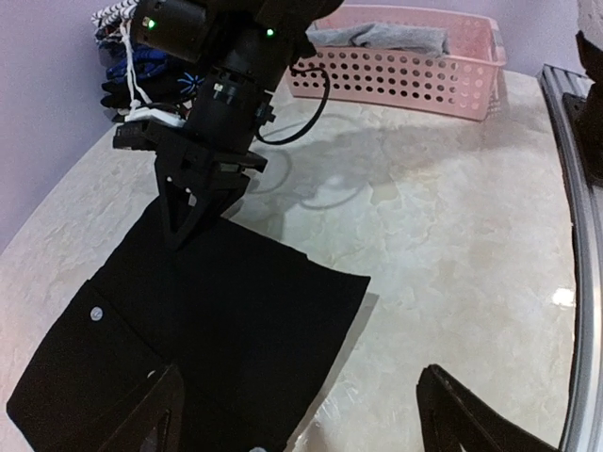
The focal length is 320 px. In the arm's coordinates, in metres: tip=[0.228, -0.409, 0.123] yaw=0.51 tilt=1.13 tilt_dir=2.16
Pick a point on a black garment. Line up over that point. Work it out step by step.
Black garment: at (252, 319)
Spot straight below the gripper: (329, 417)
Offset right in the picture ≈ -0.056 m
Offset up in the picture ≈ 0.074 m
Picture right, in the arm's axes = (cos(yaw), sin(yaw)) = (cos(0.51), sin(0.51)) = (0.873, 0.488)
Picture up, in the arm's axes = (-sin(yaw), cos(yaw)) = (-0.488, 0.873)
Move = offset right × picture right + offset up × picture up = -0.056 × (0.873, 0.488) + 0.074 × (-0.488, 0.873) = (-0.085, 0.037) m
Goal = tip + move = (0.228, -0.409) + (-0.085, 0.037) = (0.143, -0.372) m
Length of the move = √((-0.085)² + 0.037²) = 0.093 m
Already lined up (within 0.02 m)? 0.093 ≥ 0.02, so no
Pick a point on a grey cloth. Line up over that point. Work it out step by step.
Grey cloth: at (428, 41)
Spot straight below the gripper: (329, 417)
Offset right in the picture ≈ 0.129 m
Offset up in the picture ≈ 0.301 m
Picture right, in the arm's axes = (cos(yaw), sin(yaw)) = (cos(0.51), sin(0.51)) = (0.873, 0.488)
Picture up, in the arm's axes = (-sin(yaw), cos(yaw)) = (-0.488, 0.873)
Move = offset right × picture right + offset up × picture up = 0.129 × (0.873, 0.488) + 0.301 × (-0.488, 0.873) = (-0.034, 0.326) m
Goal = tip + move = (0.228, -0.409) + (-0.034, 0.326) = (0.194, -0.083) m
Length of the move = √((-0.034)² + 0.326²) = 0.328 m
Already lined up (within 0.02 m)? 0.328 ≥ 0.02, so no
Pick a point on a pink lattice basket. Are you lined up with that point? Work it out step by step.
Pink lattice basket: at (455, 85)
Spot straight below the gripper: (329, 417)
Offset right in the picture ≈ 0.167 m
Offset up in the picture ≈ 0.303 m
Picture right, in the arm's axes = (cos(yaw), sin(yaw)) = (cos(0.51), sin(0.51)) = (0.873, 0.488)
Picture up, in the arm's axes = (-sin(yaw), cos(yaw)) = (-0.488, 0.873)
Move = offset right × picture right + offset up × picture up = 0.167 × (0.873, 0.488) + 0.303 × (-0.488, 0.873) = (-0.002, 0.346) m
Goal = tip + move = (0.228, -0.409) + (-0.002, 0.346) = (0.226, -0.063) m
Length of the move = √((-0.002)² + 0.346²) = 0.346 m
Lined up (within 0.02 m)? 0.346 ≥ 0.02, so no
